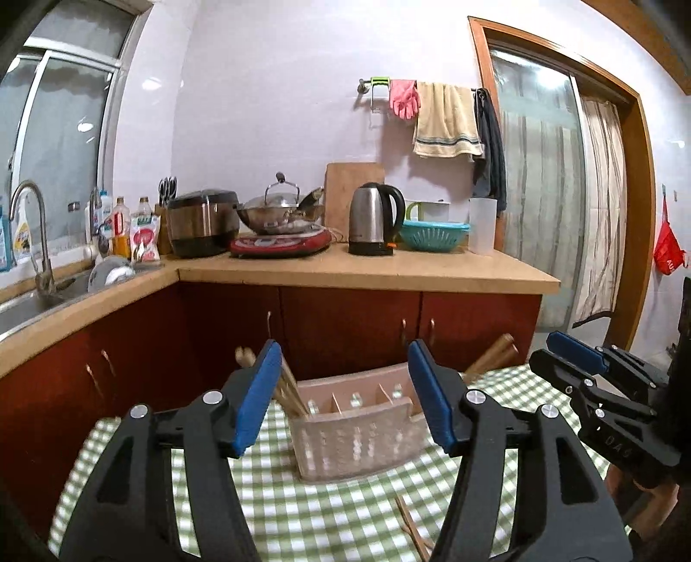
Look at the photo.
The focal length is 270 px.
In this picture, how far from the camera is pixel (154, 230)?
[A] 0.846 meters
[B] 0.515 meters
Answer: A
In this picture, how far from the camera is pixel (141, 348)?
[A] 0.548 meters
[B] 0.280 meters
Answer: A
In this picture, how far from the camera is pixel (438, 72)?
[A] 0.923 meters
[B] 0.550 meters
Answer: A
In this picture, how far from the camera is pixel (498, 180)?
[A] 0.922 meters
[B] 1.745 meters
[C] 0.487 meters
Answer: A
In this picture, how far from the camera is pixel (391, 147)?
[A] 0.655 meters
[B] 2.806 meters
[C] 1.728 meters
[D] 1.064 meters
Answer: D
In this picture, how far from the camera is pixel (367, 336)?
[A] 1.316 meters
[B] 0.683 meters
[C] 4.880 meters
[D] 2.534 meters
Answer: B
